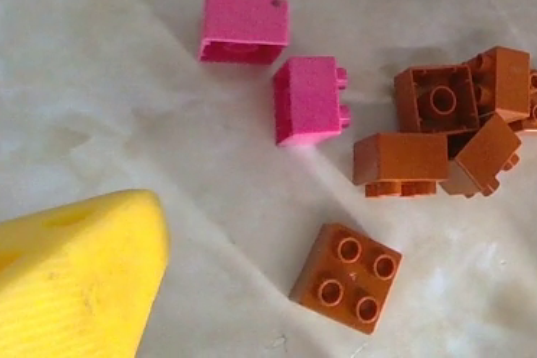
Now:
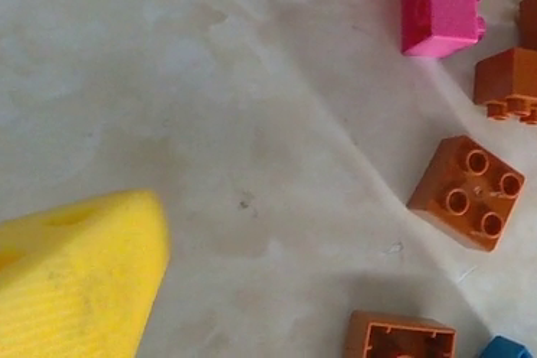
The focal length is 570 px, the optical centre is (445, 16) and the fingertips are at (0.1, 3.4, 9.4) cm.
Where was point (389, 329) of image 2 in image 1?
out of view
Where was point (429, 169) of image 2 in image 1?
[309, 258]
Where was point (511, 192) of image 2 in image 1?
[386, 274]
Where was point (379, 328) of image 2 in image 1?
out of view
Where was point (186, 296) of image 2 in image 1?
out of view
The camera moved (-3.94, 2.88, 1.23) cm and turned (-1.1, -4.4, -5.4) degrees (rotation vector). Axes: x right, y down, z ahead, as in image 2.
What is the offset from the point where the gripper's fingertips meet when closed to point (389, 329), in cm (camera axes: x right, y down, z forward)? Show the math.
Match in image 1: out of view, so can't triangulate
Estimated depth: about 18.3 cm
Right of the camera: about -1.8 cm
Down from the camera: about 10.2 cm
Offset = (right, down, depth) - fingertips = (-1.8, 10.2, 18.3) - (0.1, 3.4, 9.4) = (-1.9, 6.8, 8.9) cm
Would closing now pinch that exact spot? no
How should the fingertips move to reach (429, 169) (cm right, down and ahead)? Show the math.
Match in image 1: (309, 258)
Lens distortion: small
Corrected for the turn = (309, 258) rotated by (1.1, 4.4, 5.4) degrees = (334, 230)
Shift in x = 334 - 429 = -95 px
Pixels from centre = 334 - 445 = -111 px
Depth = (focal length * move right - pixels from centre * move ahead) / shift = (570 * (-3.94) - (-111) * 1.23) / (-95) = (-2245.8 - (-136.53)) / (-95) = -2109.27 / (-95) = 22.2 cm
Right of the camera = (x - centre x) * depth / focal length = (429 - 445) * 22.2 / 570 = -0.6 cm
Down from the camera = (y - centre y) * depth / focal length = (169 - 16) * 22.2 / 570 = 6.0 cm
Offset = (right, down, depth) - fingertips = (-0.6, 6.0, 22.2) - (0.1, 3.4, 9.4) = (-0.7, 2.6, 12.8) cm
Would closing now pinch that exact spot? no
